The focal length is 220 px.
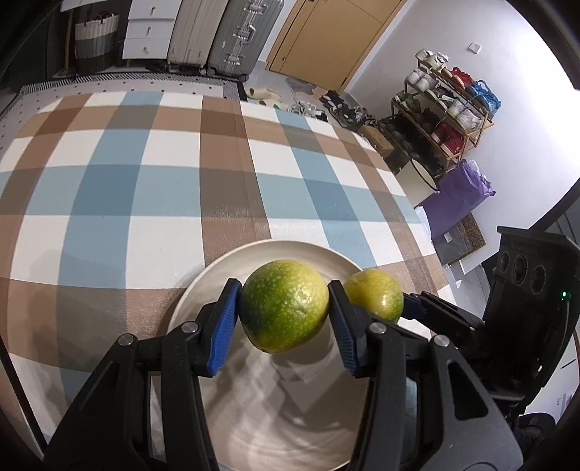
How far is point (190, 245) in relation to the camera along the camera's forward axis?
0.563ft

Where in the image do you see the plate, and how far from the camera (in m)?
[203, 290], 0.136 m

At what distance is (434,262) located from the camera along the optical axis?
325mm

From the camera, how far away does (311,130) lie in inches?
14.57

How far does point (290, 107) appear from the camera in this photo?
4.205 feet

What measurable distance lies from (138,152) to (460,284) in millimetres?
1845

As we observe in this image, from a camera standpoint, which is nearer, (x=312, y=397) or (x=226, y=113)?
(x=312, y=397)

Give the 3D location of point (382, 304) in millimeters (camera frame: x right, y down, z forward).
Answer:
(57, 45, 115)

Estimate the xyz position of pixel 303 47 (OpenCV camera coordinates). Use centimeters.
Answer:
(18.5, -171.1, 161.5)

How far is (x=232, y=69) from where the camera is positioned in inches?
49.69

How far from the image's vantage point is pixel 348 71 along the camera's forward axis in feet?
6.296

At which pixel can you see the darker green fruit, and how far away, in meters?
[285,306], 0.093 meters

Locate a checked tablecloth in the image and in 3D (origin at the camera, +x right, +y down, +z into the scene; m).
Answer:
(144, 188), at (-0.130, -0.035, 0.178)

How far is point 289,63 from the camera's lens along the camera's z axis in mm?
1762

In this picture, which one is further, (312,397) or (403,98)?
(403,98)

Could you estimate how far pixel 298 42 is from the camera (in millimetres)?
1565

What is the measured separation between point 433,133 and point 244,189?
4.786 feet

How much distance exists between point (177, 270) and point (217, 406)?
10.6cm

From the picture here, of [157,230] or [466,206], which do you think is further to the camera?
[466,206]

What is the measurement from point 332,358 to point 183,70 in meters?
1.732
